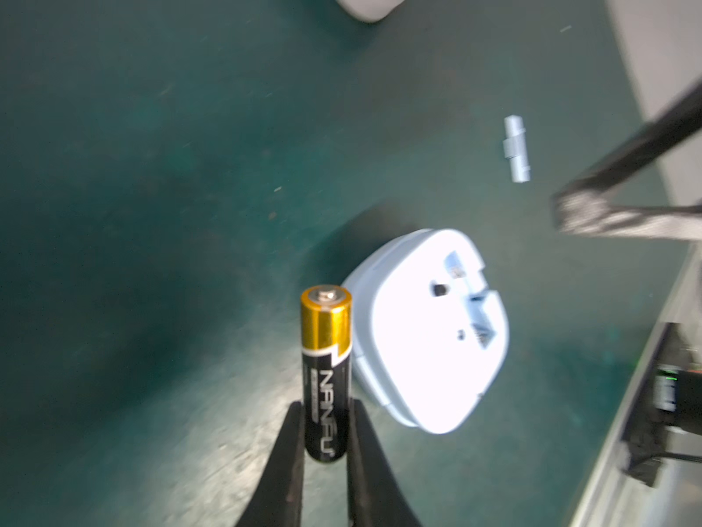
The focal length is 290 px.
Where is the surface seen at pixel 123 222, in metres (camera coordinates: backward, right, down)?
(-0.117, -0.097, -0.016)

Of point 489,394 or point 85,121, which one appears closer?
point 85,121

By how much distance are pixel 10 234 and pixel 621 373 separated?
0.508 m

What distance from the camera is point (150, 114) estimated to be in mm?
125

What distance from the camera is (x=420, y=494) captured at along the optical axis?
0.193 metres

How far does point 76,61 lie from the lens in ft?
0.366

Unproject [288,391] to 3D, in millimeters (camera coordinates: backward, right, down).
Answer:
(-151, -33, 62)

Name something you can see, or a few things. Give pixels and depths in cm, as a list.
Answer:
- light blue alarm [423,333]: 15.4 cm

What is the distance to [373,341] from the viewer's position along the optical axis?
5.64 inches

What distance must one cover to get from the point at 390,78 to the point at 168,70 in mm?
140

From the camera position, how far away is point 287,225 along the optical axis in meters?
0.157

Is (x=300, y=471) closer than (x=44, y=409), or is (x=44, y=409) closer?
(x=300, y=471)

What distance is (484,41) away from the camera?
0.883 feet

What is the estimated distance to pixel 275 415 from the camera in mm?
147

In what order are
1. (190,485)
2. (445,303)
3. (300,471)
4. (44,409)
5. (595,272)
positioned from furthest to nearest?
(595,272), (445,303), (190,485), (44,409), (300,471)

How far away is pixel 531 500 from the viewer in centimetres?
25.2

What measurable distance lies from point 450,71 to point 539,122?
12.7cm

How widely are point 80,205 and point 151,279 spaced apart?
38 mm
